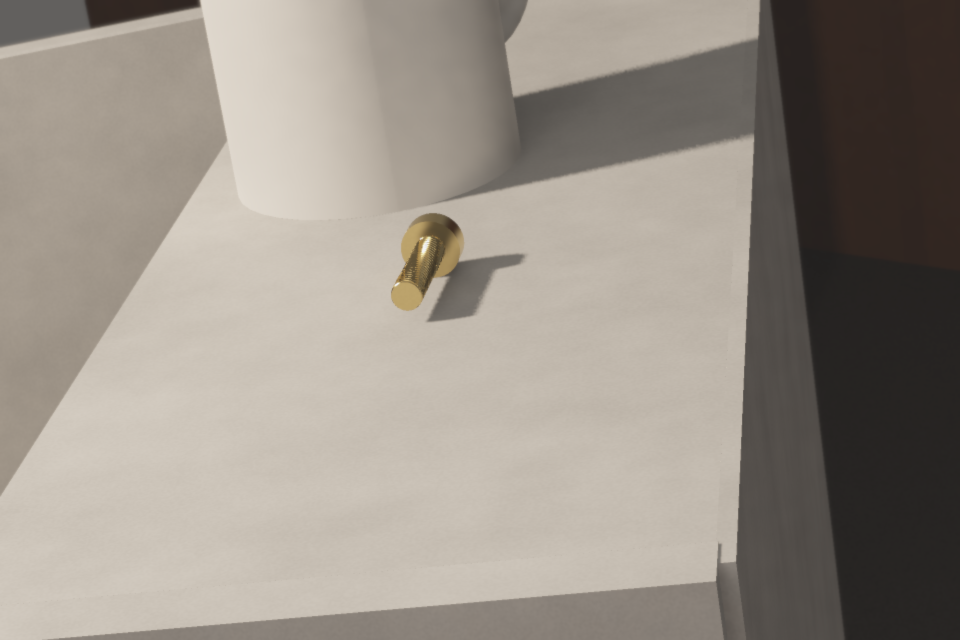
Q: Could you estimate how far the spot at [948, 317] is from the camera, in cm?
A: 451 cm
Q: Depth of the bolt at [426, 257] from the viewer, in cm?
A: 66 cm
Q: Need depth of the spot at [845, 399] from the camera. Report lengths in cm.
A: 426 cm
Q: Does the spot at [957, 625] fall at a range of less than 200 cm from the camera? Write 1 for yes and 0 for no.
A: 0
